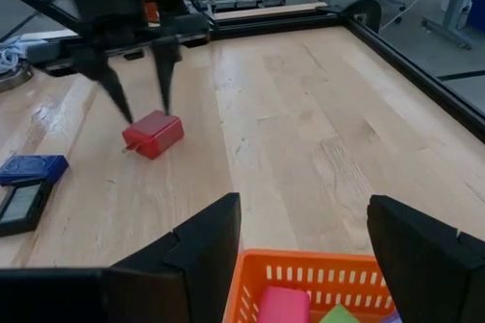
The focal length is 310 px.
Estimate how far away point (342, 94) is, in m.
0.464
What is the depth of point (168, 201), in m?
0.317
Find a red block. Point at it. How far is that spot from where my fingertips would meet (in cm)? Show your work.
Where the fingertips would meet: pixel (303, 205), depth: about 10.9 cm
Red block: pixel (153, 133), depth: about 35.9 cm
Forward = object depth - fingertip depth = 35.9 - 10.9 = 25.0 cm
Right of the fingertips: about -14.9 cm
Down from the fingertips: about -4.0 cm
Total distance = sqrt(forward^2 + right^2 + down^2) = sqrt(25.0^2 + (-14.9)^2 + (-4.0)^2) = 29.4 cm
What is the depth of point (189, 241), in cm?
6.9
